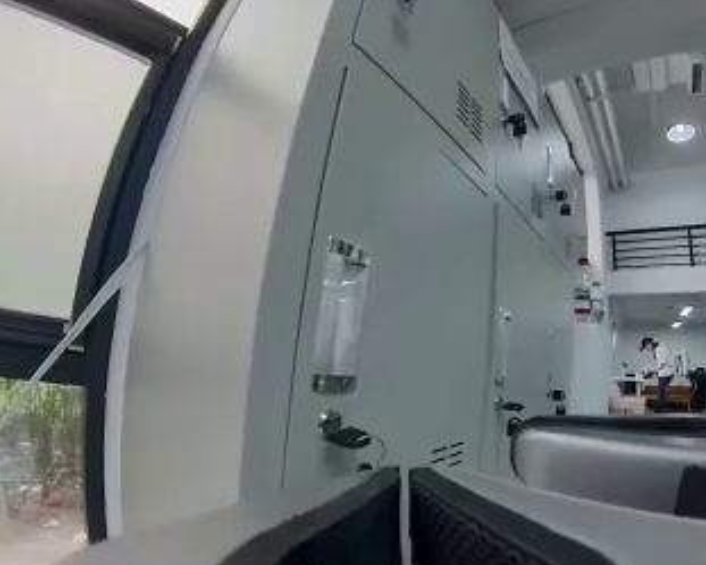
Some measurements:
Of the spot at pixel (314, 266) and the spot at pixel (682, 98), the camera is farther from the spot at pixel (682, 98).
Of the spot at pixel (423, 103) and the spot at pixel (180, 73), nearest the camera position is the spot at pixel (423, 103).
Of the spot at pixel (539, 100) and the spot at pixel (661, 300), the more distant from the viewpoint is the spot at pixel (661, 300).
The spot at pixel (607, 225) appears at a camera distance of 5485 mm.
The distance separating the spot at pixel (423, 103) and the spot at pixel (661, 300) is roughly 6993 mm.
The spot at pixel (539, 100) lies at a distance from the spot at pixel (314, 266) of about 793 mm.
